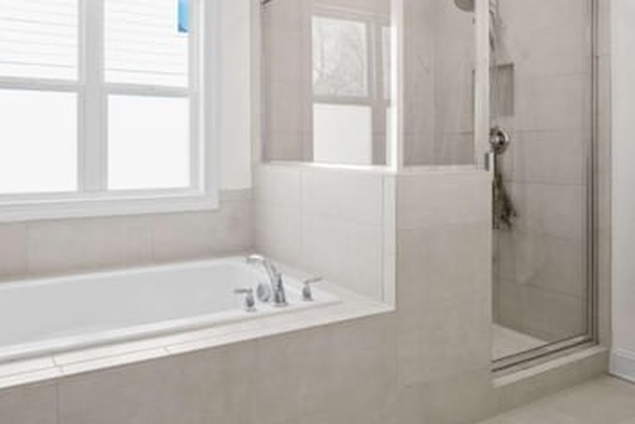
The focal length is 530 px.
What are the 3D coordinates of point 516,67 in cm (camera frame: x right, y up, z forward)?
(94, 70, 253)

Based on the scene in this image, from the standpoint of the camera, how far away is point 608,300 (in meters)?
2.97

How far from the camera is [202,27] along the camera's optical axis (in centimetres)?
280

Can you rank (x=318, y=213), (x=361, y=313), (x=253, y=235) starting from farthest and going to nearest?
(x=253, y=235)
(x=318, y=213)
(x=361, y=313)

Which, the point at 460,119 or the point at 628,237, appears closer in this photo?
the point at 460,119

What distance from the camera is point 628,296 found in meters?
2.89

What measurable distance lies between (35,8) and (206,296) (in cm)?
170

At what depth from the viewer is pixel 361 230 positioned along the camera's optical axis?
233cm

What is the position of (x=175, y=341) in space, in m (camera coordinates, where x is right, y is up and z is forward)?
(-0.48, -0.42, 1.77)

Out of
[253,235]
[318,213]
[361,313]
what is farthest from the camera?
[253,235]

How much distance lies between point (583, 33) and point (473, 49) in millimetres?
850

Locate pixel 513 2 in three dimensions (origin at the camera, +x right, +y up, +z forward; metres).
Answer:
(0.92, 1.00, 2.48)

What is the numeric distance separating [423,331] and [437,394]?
0.91ft

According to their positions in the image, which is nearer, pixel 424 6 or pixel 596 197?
pixel 424 6

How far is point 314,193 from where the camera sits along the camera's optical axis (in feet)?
8.49

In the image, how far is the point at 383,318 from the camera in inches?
85.0

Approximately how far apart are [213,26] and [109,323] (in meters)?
1.66

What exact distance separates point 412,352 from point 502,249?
70 centimetres

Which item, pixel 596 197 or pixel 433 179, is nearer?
pixel 433 179

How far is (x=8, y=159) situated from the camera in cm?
242

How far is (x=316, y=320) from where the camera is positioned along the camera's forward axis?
2025 millimetres

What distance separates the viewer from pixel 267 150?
3028 millimetres

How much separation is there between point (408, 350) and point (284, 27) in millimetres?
1777
